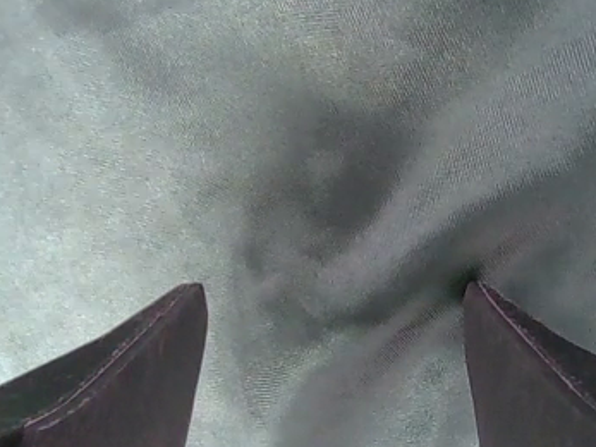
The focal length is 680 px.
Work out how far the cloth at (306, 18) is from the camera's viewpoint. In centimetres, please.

approximately 14.7 centimetres

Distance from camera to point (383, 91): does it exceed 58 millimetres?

yes

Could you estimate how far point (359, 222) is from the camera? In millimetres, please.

approximately 160 millimetres

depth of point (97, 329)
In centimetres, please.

approximately 21.0 centimetres

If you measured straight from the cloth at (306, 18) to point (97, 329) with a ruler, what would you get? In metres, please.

approximately 0.118 metres

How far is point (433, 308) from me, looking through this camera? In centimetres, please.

approximately 16.0 centimetres

